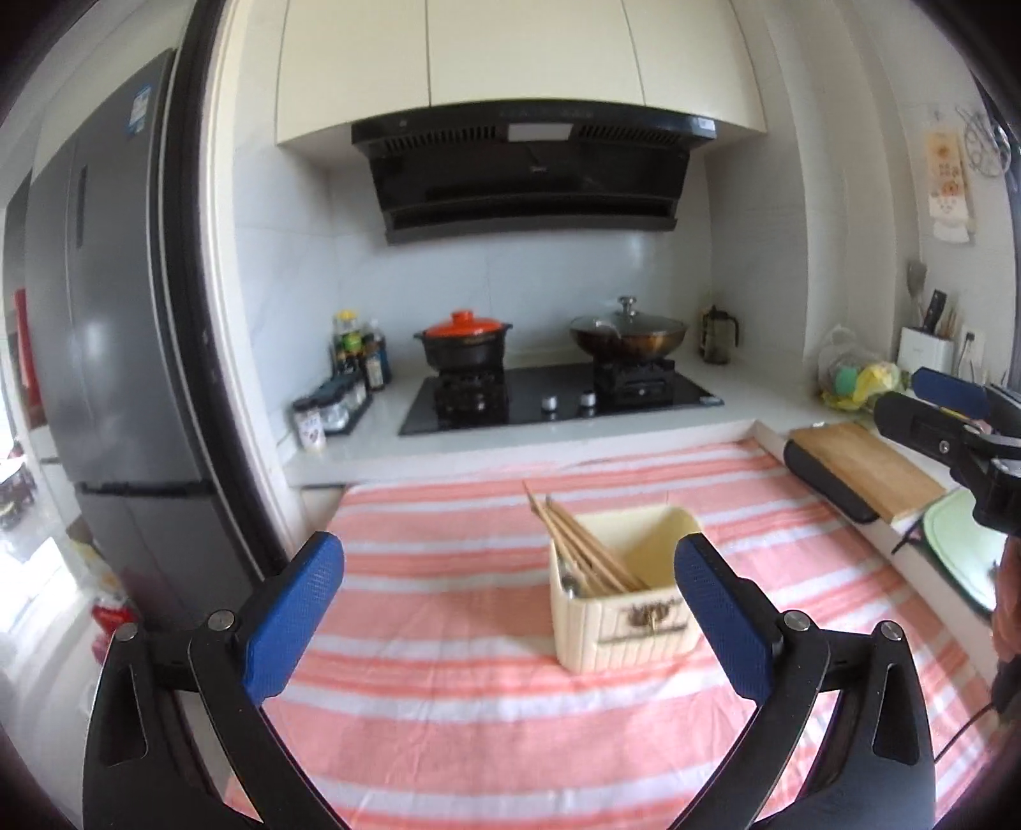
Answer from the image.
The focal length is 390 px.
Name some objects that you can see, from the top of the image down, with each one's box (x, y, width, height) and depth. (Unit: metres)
- black range hood: [352, 100, 364, 143], 0.878 m
- glass kettle: [699, 305, 41, 60], 1.136 m
- black pot: [414, 324, 98, 48], 0.938 m
- black gas stove: [399, 359, 324, 76], 0.951 m
- seasoning jar: [317, 383, 33, 51], 0.839 m
- seasoning jar: [292, 397, 34, 54], 0.759 m
- wooden chopsticks: [523, 483, 125, 113], 0.391 m
- cream utensil holder: [549, 505, 152, 168], 0.321 m

